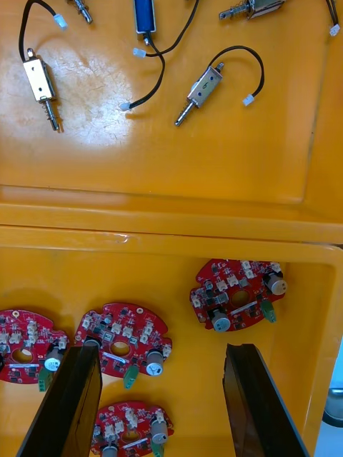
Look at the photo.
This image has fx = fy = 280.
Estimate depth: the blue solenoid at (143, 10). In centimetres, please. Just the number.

21.2

